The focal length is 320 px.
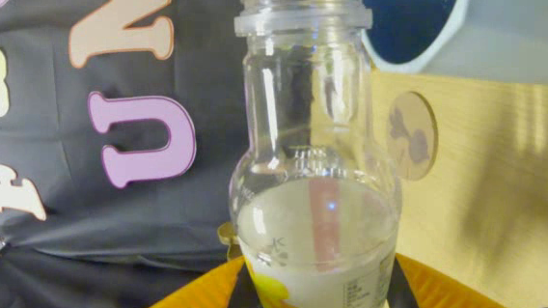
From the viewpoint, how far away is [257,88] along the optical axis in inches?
3.55

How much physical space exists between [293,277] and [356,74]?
0.255 ft

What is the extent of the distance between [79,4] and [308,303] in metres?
0.92

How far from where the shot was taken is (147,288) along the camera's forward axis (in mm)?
777

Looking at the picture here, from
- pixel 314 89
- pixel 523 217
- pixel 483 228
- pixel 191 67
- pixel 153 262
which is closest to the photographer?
pixel 314 89

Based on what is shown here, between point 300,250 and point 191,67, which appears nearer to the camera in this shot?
point 300,250

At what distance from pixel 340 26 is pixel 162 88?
29.78 inches

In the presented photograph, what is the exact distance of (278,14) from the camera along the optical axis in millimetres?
79

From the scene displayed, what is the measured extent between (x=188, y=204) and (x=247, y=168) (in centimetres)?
86.0

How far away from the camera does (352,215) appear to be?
0.305ft

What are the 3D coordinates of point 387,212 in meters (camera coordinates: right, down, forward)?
(0.036, 0.023, 0.098)

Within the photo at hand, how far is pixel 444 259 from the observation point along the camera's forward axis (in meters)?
0.26

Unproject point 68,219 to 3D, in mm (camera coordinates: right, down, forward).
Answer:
(-728, 269, 914)

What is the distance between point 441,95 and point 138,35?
720 millimetres

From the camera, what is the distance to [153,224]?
0.93m

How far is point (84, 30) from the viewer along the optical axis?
0.67 m

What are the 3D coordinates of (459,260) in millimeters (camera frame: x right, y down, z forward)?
(161, 114, 234)

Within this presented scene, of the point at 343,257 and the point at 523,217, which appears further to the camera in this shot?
the point at 523,217

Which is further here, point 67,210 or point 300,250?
point 67,210

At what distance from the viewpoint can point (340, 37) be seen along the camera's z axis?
82 millimetres

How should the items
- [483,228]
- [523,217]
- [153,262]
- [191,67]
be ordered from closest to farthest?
[523,217]
[483,228]
[191,67]
[153,262]

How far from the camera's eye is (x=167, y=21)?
682 millimetres

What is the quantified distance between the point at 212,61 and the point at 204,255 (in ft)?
2.22
